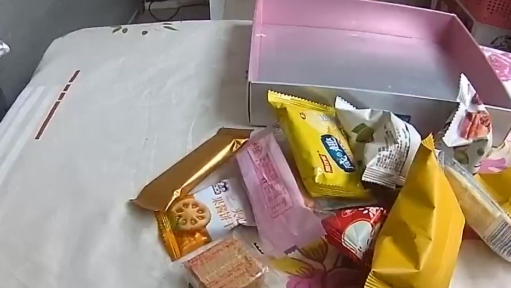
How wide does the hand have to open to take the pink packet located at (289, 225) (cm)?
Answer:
3.4
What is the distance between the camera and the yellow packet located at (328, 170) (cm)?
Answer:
26.6
